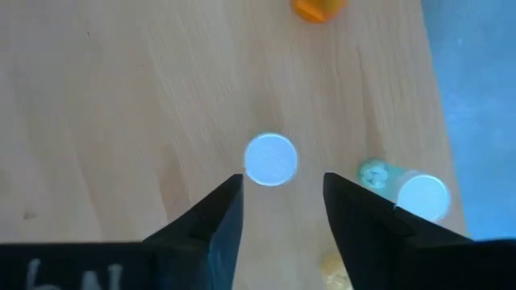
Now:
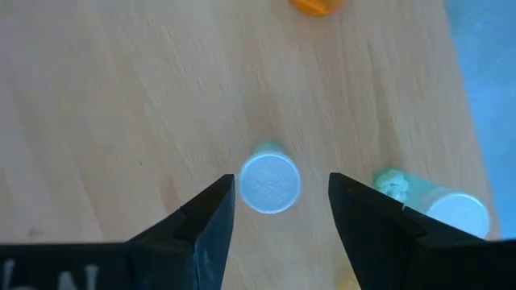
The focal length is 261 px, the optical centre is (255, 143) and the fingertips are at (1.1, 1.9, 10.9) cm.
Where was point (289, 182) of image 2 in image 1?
[288, 160]
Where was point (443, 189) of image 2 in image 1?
[413, 172]
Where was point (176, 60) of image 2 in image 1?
[191, 54]
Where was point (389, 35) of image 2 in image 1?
[377, 45]
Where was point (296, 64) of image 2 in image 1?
[296, 65]
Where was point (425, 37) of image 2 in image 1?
[408, 48]
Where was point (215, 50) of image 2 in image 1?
[226, 48]
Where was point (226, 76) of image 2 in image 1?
[234, 71]
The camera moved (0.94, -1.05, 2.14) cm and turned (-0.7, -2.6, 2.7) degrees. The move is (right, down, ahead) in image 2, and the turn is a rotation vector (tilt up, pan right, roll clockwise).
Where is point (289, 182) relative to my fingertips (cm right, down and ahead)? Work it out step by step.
Match in image 1: (288, 160)
Lens distortion: small
With the camera's turn undone = (288, 160) rotated by (0.7, 2.6, -2.7) degrees = (301, 155)
Shift in y = 155 - 182 = -27 px
Pixels from centre = 155 - 143 = 12 px
Depth = (focal length * move down - pixels from centre * move ahead) / shift = (261 * (-1.05) - 12 * 2.14) / (-27) = (-274.05 - 25.68) / (-27) = -299.73 / (-27) = 11.1 cm
Right of the camera = (x - centre x) * depth / focal length = (289 - 255) * 11.1 / 261 = 1.4 cm
Down from the camera = (y - centre y) * depth / focal length = (182 - 143) * 11.1 / 261 = 1.7 cm
Offset = (right, down, depth) - fingertips = (1.4, 1.7, 11.1) - (1.1, 1.9, 10.9) = (0.3, -0.2, 0.2) cm
Between the fingers? yes
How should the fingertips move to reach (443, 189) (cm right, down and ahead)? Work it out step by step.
Match in image 1: (413, 172)
Lens distortion: small
With the camera's turn undone = (413, 172) rotated by (0.7, 2.6, -2.7) degrees = (431, 162)
Shift in y = 162 - 189 = -27 px
Pixels from centre = 162 - 143 = 19 px
Depth = (focal length * move down - pixels from centre * move ahead) / shift = (261 * (-1.05) - 19 * 2.14) / (-27) = (-274.05 - 40.66) / (-27) = -314.71 / (-27) = 11.7 cm
Right of the camera ≈ 8.6 cm
Down from the camera ≈ 2.1 cm
Offset = (right, down, depth) - fingertips = (8.6, 2.1, 11.7) - (1.1, 1.9, 10.9) = (7.5, 0.2, 0.8) cm
Between the fingers? no
